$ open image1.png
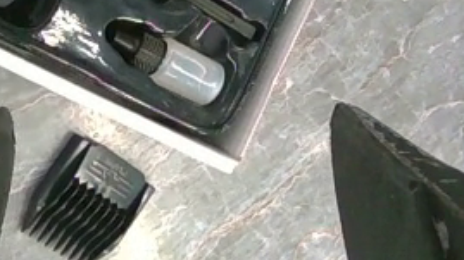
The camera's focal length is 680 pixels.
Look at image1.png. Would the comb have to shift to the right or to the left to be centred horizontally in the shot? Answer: right
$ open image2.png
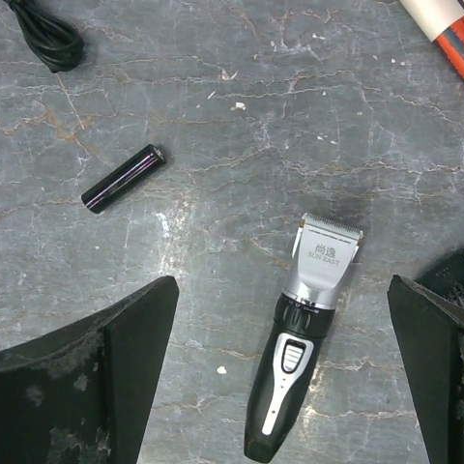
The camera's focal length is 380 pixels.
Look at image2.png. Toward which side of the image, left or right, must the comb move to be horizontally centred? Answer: left
